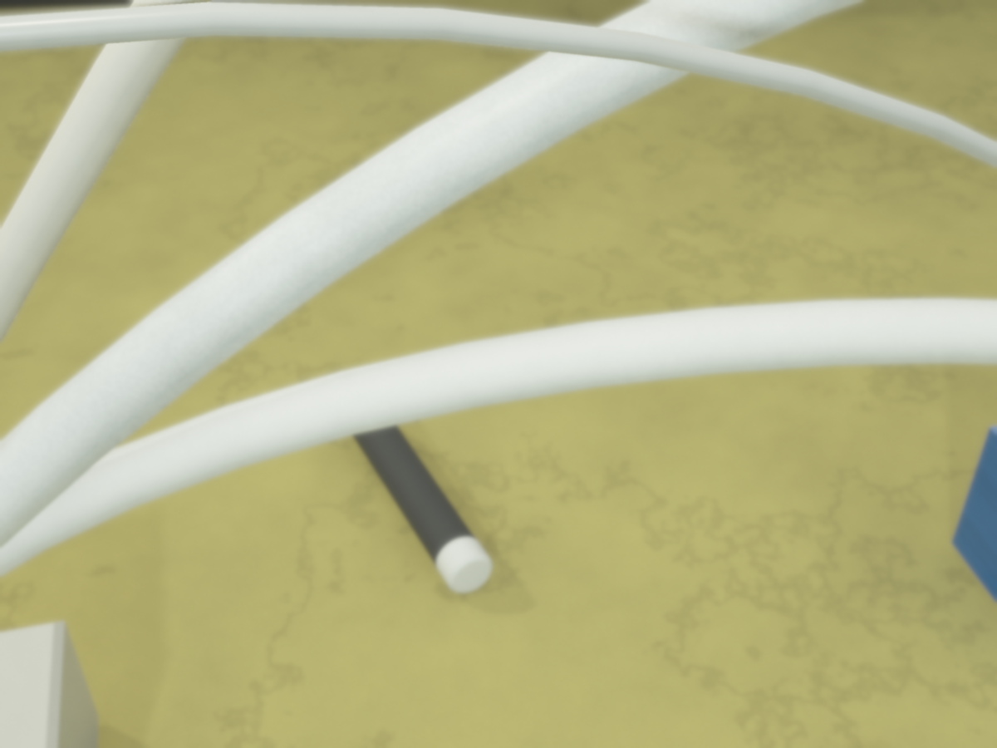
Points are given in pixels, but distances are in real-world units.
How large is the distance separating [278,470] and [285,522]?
0.024m

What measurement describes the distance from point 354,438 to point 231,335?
191mm

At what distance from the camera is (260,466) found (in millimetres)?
385

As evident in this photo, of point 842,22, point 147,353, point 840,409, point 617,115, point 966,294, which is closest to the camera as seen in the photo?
point 147,353

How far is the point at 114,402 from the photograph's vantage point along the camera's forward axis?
0.199 meters

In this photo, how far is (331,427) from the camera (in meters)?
0.209

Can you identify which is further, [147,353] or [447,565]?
[447,565]

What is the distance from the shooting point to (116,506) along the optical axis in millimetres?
217

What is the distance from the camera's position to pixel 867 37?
659 mm

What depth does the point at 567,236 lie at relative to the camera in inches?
19.52

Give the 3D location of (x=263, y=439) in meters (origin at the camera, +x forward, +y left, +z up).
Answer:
(0.209, 0.042, -0.012)

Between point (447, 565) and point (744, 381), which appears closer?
point (447, 565)

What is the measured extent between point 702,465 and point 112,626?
0.187m

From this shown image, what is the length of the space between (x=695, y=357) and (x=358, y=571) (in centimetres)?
17.5

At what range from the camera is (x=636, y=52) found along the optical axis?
13.0cm

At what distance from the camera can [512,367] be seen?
0.204m

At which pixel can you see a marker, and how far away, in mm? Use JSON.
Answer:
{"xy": [426, 509], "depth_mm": 350}

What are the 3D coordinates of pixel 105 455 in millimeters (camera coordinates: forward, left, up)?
(210, 70, -14)
